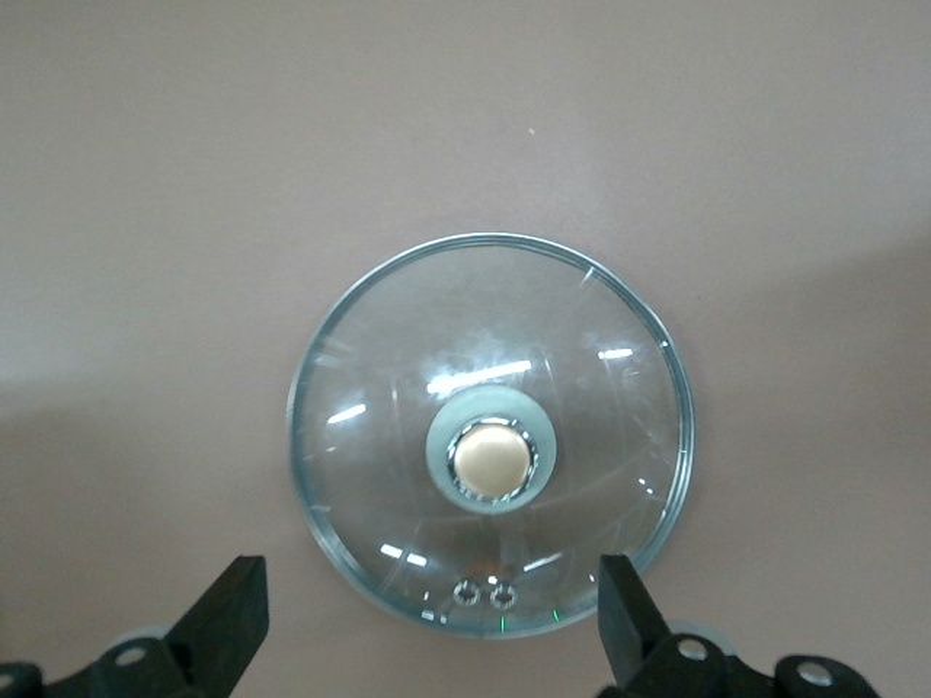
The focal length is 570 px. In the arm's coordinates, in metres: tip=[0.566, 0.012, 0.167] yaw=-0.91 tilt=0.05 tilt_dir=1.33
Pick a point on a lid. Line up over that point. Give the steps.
Lid: pixel (492, 422)
Spot straight below the gripper: (456, 467)
Error right in the picture ≈ 0.018 m
Error up in the picture ≈ 0.021 m
Picture right, in the arm's axes = (cos(yaw), sin(yaw)) = (cos(-0.91), sin(-0.91)) = (0.614, -0.790)
Picture up, in the arm's axes = (-sin(yaw), cos(yaw)) = (0.790, 0.614)
Move = error right × picture right + error up × picture up = 0.018 × (0.614, -0.790) + 0.021 × (0.790, 0.614) = (0.028, -0.001) m
New position = tip + move = (0.566, 0.012) + (0.028, -0.001) = (0.594, 0.011) m
Length of the move = √(0.028² + (-0.001)²) = 0.028 m
Lined up before moving (within 0.02 m)? 0.028 ≥ 0.02, so no
